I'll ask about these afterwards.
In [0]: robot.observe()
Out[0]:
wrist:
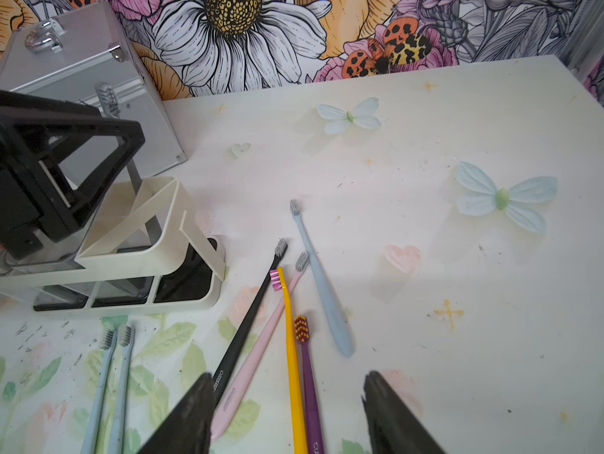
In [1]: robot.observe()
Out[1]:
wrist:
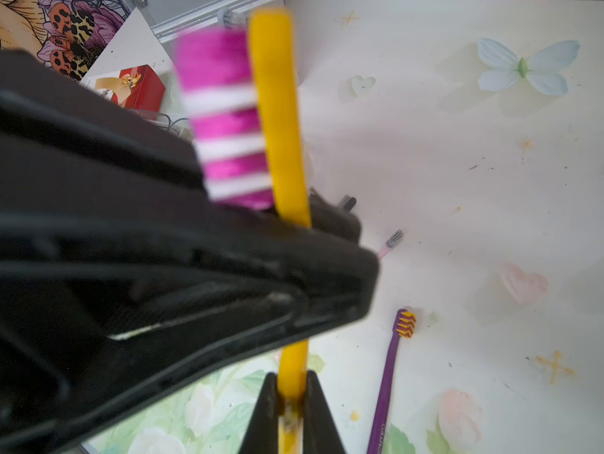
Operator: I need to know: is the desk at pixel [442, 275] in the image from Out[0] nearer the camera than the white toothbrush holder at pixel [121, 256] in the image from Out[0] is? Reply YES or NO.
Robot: NO.
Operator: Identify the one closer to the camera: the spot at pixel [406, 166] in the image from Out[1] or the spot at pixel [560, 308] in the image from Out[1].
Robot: The spot at pixel [560, 308] in the image from Out[1] is closer.
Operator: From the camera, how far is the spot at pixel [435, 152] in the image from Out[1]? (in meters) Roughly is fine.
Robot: Depth: 0.32 meters.
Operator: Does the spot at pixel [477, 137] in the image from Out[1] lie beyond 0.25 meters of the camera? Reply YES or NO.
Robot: YES.
